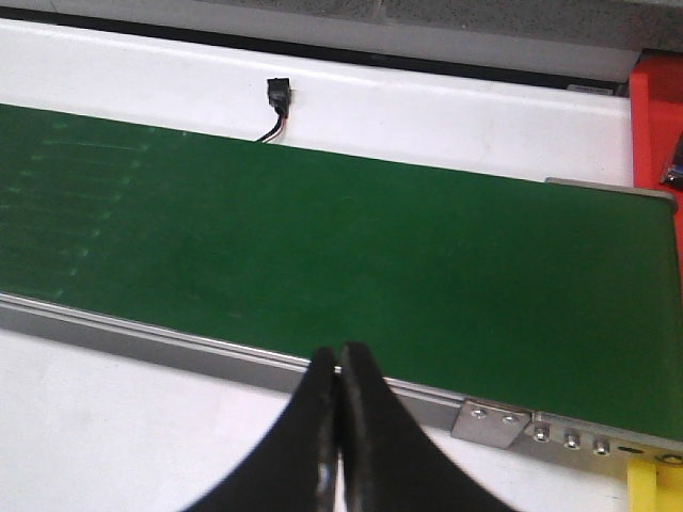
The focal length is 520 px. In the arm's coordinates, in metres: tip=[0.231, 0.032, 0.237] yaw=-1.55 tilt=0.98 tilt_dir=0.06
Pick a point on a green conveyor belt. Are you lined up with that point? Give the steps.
Green conveyor belt: pixel (518, 292)
Spot straight below the gripper: (374, 509)
Gap right in the picture ~ 0.085 m
Gap up in the picture ~ 0.107 m
Picture right, in the arm's axes = (cos(yaw), sin(yaw)) = (cos(-1.55), sin(-1.55)) = (0.021, -1.000)
Picture up, in the arm's axes = (-sin(yaw), cos(yaw)) = (1.000, 0.021)
Move = gap right * picture right + gap up * picture up = 0.085 * (0.021, -1.000) + 0.107 * (1.000, 0.021) = (0.109, -0.083) m
Goal = tip + move = (0.231, 0.032) + (0.109, -0.083) = (0.340, -0.051) m
Distance to move = sqrt(0.109**2 + (-0.083)**2) = 0.137 m
Lined up (within 0.02 m)? 0.137 >= 0.02, so no
